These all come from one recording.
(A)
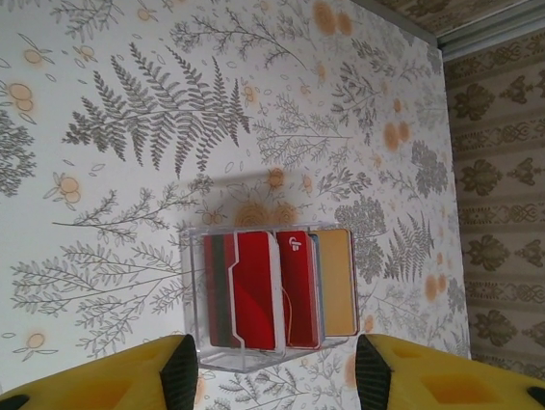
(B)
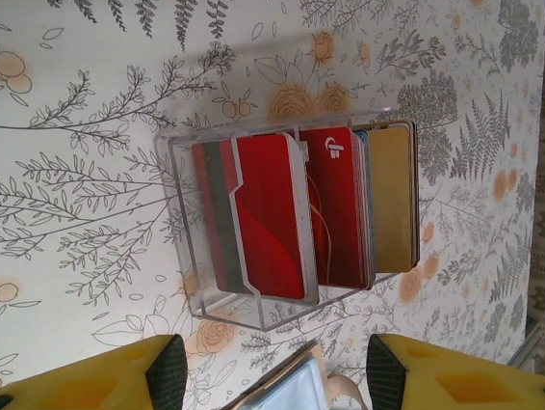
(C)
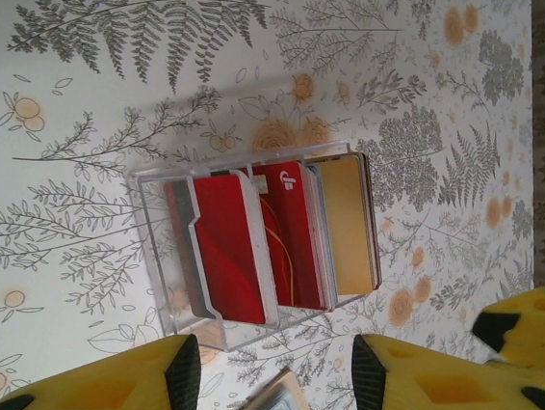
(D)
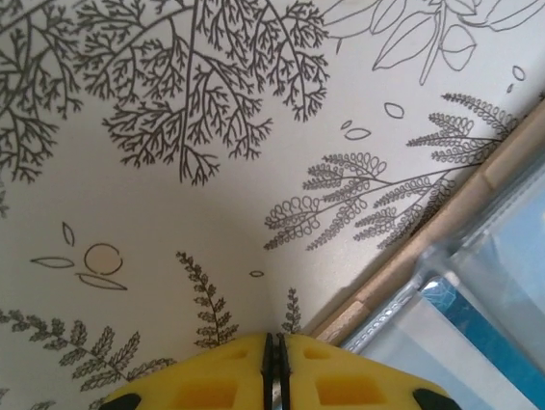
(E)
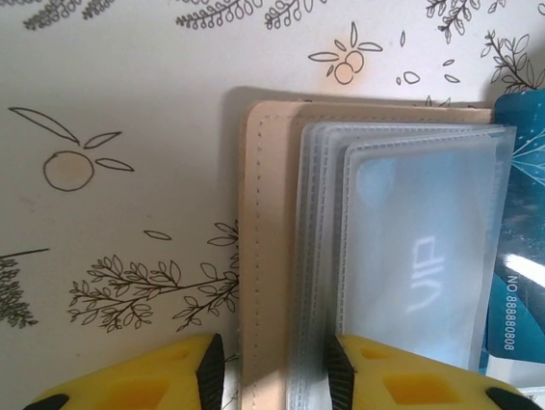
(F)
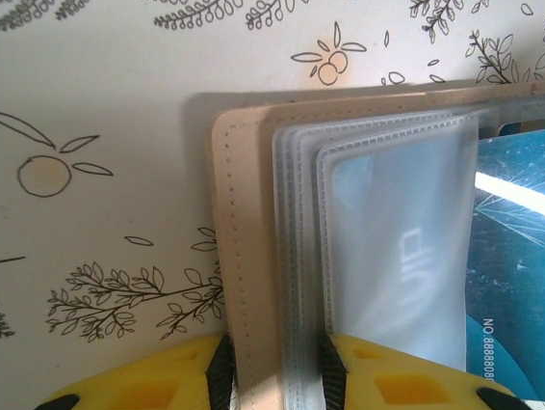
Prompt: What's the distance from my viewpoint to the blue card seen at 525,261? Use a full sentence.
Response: The z-distance from the camera to the blue card seen at 525,261 is 10.1cm.

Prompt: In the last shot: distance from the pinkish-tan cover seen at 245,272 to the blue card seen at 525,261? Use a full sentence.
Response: Between the pinkish-tan cover seen at 245,272 and the blue card seen at 525,261, the distance is 7.7cm.

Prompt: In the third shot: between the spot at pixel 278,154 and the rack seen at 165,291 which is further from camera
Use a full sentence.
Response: Out of the spot at pixel 278,154 and the rack seen at 165,291, the one further from the camera is the spot at pixel 278,154.

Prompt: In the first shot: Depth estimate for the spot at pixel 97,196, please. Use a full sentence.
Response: The estimated depth of the spot at pixel 97,196 from the camera is 24.6cm.

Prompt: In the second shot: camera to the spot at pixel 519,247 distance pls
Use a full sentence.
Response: The spot at pixel 519,247 appears at a camera distance of 56.1cm.

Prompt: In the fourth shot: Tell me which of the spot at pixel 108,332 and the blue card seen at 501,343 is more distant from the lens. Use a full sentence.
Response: From the camera's viewpoint, the farther of the spot at pixel 108,332 and the blue card seen at 501,343 is the blue card seen at 501,343.

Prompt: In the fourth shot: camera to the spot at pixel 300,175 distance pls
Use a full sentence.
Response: The depth of the spot at pixel 300,175 is 8.5cm.

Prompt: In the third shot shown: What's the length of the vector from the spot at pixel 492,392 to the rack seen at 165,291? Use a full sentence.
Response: The real-world distance between the spot at pixel 492,392 and the rack seen at 165,291 is approximately 19.9cm.

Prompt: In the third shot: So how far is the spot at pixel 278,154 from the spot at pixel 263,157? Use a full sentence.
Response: Taking depth into account, the spot at pixel 278,154 and the spot at pixel 263,157 are 1.3cm apart.

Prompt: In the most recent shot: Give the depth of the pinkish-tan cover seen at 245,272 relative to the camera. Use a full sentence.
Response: The pinkish-tan cover seen at 245,272 lies at roughly 8.3cm from the camera.

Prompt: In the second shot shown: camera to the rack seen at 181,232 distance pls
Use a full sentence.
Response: The camera is separated from the rack seen at 181,232 by 20.7cm.

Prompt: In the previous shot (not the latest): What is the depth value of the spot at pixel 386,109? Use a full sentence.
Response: The scene depth at the spot at pixel 386,109 is 9.4cm.

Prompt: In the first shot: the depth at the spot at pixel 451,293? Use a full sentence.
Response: In camera coordinates, the spot at pixel 451,293 has a depth of 62.2cm.

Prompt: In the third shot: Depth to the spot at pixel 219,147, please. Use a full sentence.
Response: The range from the camera to the spot at pixel 219,147 is 24.8cm.

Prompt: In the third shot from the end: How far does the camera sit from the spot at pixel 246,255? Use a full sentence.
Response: The spot at pixel 246,255 lies at roughly 8.6cm from the camera.

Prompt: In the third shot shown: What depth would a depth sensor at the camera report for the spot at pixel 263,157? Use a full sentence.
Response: Relative to the camera, the spot at pixel 263,157 sits at a depth of 26.8cm.

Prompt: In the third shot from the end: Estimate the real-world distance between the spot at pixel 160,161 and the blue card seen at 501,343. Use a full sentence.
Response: Going straight from the spot at pixel 160,161 to the blue card seen at 501,343 covers 10.3cm.

